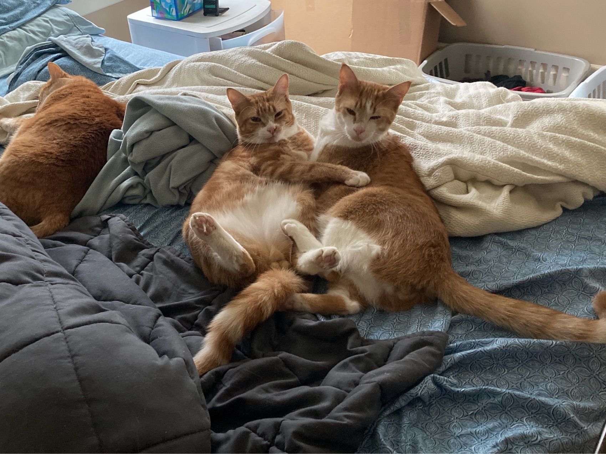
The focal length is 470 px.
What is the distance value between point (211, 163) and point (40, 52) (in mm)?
1359

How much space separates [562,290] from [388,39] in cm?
218

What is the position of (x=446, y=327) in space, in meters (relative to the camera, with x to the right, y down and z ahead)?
(0.34, 0.24, 1.13)

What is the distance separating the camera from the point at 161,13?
2.86 meters

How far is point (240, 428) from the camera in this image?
913mm

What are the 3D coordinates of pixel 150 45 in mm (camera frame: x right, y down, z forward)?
(-974, -1161, 2988)

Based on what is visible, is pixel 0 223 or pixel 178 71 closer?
pixel 0 223

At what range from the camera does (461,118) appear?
5.54 feet

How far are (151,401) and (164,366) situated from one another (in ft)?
0.25

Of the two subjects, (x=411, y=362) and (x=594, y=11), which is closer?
(x=411, y=362)

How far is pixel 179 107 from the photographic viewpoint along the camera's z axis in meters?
1.59

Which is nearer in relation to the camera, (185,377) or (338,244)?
(185,377)

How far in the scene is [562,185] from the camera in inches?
56.3

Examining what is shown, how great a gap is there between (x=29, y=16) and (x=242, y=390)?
257 cm

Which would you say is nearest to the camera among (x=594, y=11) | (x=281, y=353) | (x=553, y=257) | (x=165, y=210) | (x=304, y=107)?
(x=281, y=353)

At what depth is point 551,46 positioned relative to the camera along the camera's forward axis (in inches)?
111

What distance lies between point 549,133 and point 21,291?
150 centimetres

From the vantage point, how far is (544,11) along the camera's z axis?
2.76m

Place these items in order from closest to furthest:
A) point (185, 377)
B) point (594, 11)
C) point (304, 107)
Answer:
point (185, 377), point (304, 107), point (594, 11)

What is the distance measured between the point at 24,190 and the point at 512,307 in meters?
1.45

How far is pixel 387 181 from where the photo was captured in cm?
144

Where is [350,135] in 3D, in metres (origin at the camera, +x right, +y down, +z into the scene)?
(0.15, -0.30, 1.55)

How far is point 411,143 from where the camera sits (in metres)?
1.61
